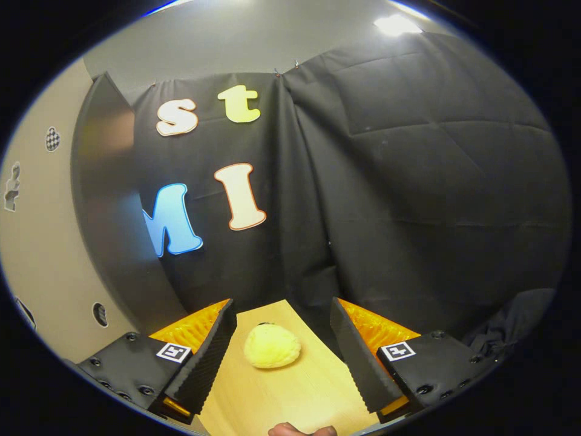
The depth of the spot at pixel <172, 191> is 0.605 metres.
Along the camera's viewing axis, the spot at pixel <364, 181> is 0.660 metres out.
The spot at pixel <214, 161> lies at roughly 0.702 metres from the camera.
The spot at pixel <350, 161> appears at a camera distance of 0.684 metres.
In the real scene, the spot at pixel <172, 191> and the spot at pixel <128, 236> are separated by 0.346 metres, point to point.
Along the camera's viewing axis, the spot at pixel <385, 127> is 0.570 metres out.
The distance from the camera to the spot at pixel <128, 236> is 0.307 metres.
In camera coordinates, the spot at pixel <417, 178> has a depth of 0.526 metres.
